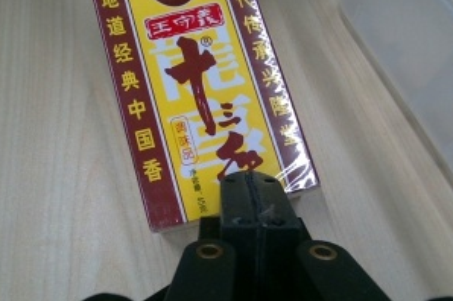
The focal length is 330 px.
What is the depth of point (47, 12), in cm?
17.6
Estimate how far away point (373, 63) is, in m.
0.16
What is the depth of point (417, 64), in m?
0.13
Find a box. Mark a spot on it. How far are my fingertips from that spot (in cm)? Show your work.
Where the fingertips would meet: at (240, 192), depth ≈ 11.2 cm
Box: at (210, 123), depth ≈ 10.9 cm
Ahead = object depth − fingertip depth = 10.9 − 11.2 = -0.3 cm
Right of the fingertips ≈ -1.0 cm
Down from the fingertips ≈ -2.3 cm
Total distance = √(ahead² + right² + down²) = √((-0.3)² + (-1.0)² + (-2.3)²) = 2.5 cm
